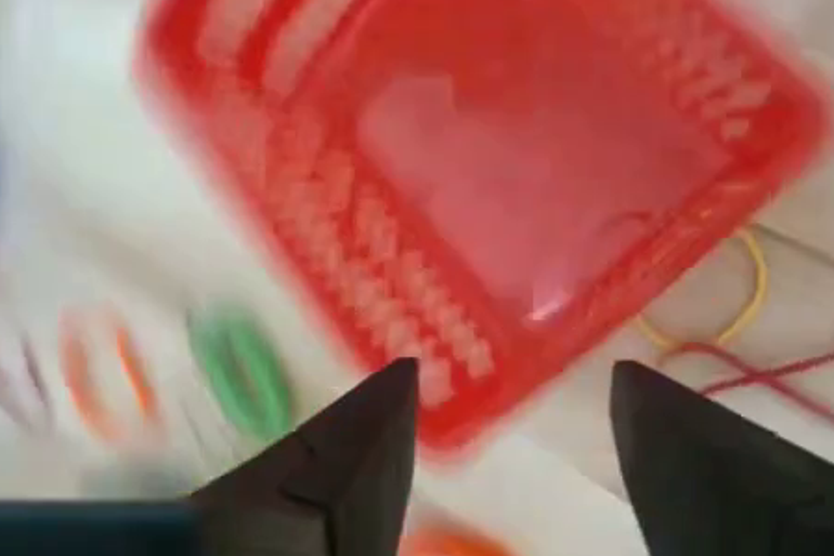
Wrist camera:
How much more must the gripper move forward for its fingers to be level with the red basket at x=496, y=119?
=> around 10.5cm
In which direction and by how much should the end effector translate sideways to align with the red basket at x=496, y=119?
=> left by 0.2cm
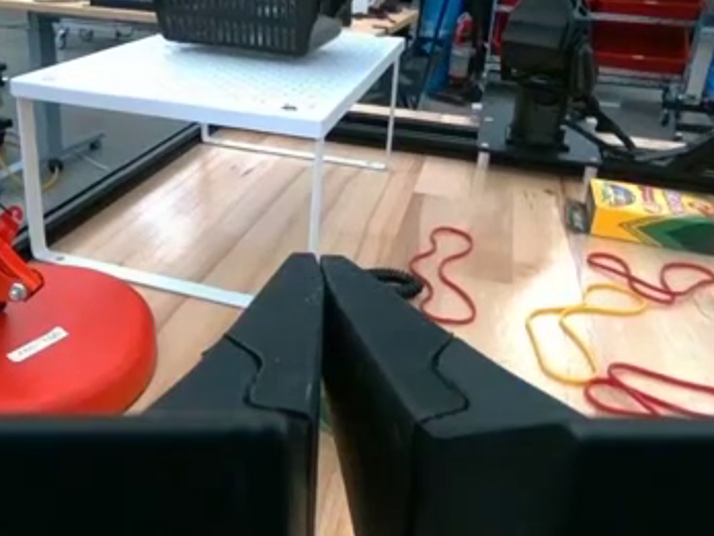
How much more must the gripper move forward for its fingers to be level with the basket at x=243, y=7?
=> around 40.4cm
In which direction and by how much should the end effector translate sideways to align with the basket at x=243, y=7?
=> left by 2.4cm
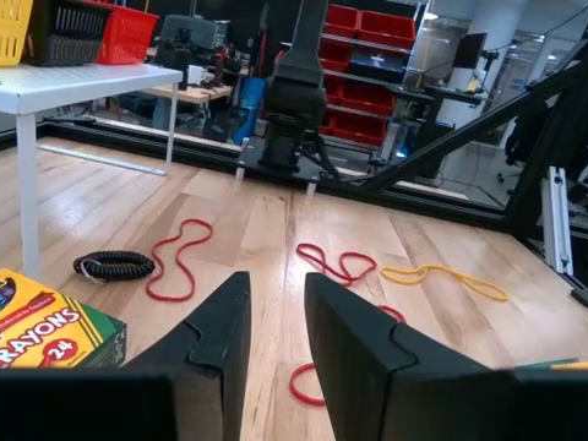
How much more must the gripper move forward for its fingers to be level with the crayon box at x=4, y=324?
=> around 8.0cm
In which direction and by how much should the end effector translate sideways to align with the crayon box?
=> left by 13.6cm
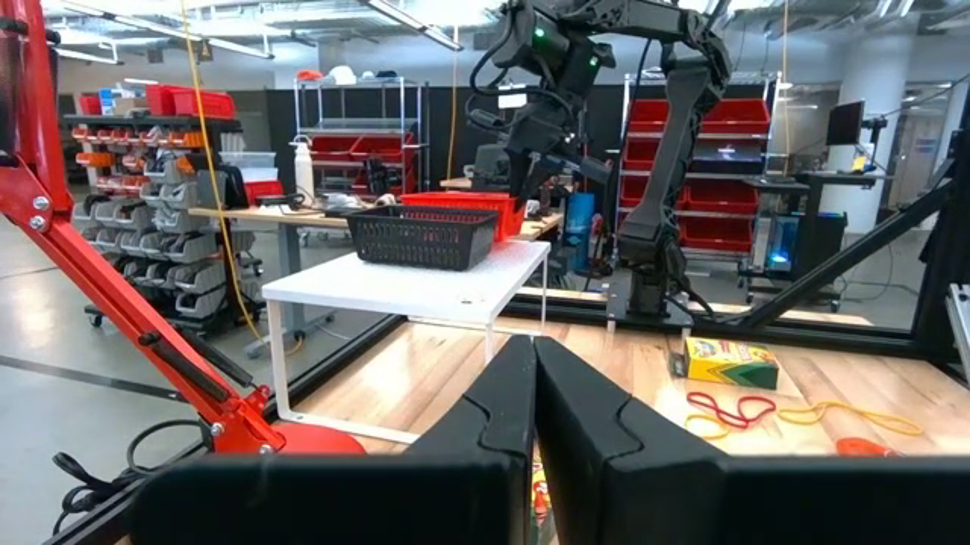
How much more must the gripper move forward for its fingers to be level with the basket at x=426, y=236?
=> around 39.7cm
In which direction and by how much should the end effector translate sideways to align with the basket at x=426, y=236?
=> left by 7.6cm
